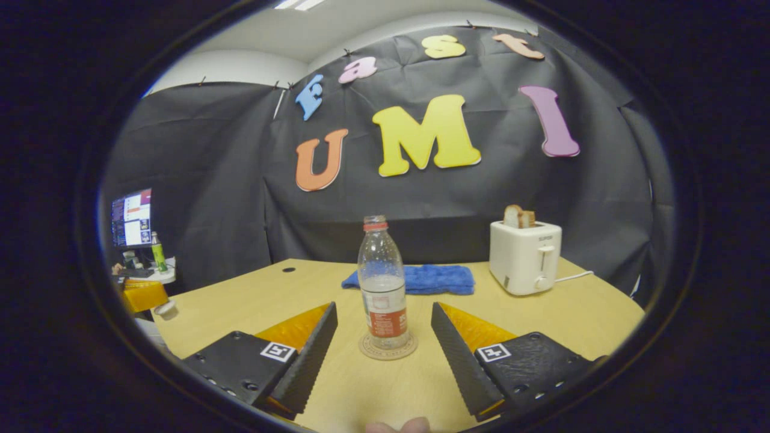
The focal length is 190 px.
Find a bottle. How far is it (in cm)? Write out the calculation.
Position in the image: (381, 265)
Opposite edges: (360, 285), (404, 279)
Apparent size = √((404 − 360)² + (285 − 279)²) = 44 px
Actual size ≈ 5.6 cm
Depth = focal length × actual size ÷ apparent size = 190 × 5.6 ÷ 44 = 24.2 cm
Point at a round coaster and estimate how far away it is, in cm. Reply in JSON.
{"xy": [381, 353], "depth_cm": 22.3}
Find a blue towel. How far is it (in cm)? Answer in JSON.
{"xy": [431, 278], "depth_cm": 48.7}
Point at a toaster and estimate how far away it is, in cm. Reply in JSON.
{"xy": [525, 248], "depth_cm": 31.3}
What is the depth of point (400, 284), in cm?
23.3
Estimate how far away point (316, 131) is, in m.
0.895
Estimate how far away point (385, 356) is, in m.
0.217
